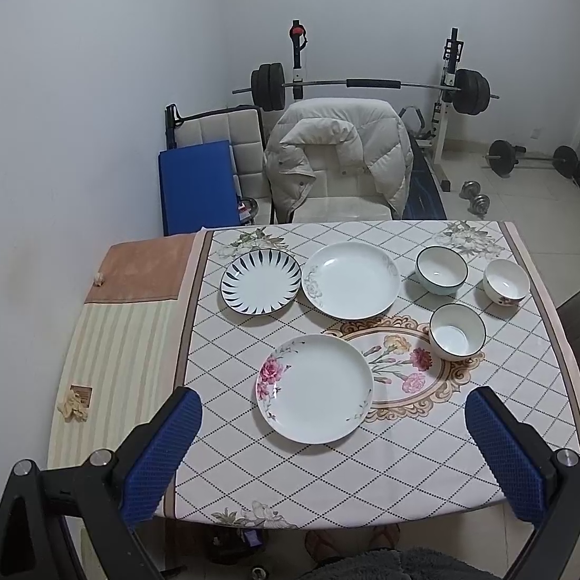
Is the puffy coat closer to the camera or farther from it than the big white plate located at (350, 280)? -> farther
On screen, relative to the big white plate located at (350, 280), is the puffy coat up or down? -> up
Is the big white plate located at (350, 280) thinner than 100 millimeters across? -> no
